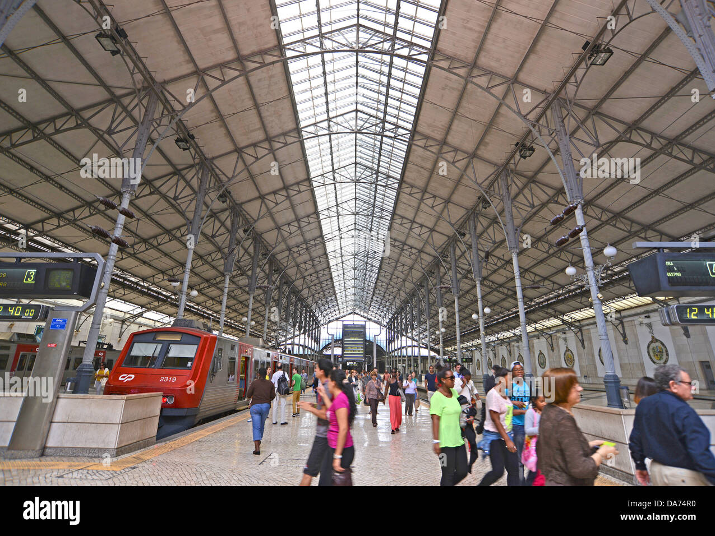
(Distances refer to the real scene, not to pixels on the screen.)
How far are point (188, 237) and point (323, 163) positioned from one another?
1201cm

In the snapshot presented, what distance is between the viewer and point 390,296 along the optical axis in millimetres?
54942

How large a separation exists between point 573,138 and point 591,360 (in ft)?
81.8

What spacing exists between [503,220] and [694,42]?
1667cm

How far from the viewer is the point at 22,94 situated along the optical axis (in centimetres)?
1224

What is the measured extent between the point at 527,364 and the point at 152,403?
45.3ft

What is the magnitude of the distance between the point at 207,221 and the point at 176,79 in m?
10.8

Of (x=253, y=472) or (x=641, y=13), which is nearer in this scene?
(x=253, y=472)

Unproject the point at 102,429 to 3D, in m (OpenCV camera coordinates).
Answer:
(-4.71, 2.99, 6.69)

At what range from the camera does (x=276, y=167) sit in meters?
19.9

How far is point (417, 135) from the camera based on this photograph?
19826 mm

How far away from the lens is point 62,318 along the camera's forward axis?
6.95 m

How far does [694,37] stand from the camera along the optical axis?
6.65m

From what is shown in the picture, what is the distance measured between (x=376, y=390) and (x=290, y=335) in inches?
2197

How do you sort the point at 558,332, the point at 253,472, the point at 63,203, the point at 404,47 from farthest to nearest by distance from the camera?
the point at 558,332, the point at 63,203, the point at 404,47, the point at 253,472

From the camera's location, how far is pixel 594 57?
10.9 m

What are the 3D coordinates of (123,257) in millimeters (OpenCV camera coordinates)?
(-15764, -698, 24337)

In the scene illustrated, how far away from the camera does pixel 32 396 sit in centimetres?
650

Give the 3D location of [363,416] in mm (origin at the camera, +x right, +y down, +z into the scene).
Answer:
(262, 6304, 15225)

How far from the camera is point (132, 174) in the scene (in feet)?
37.3
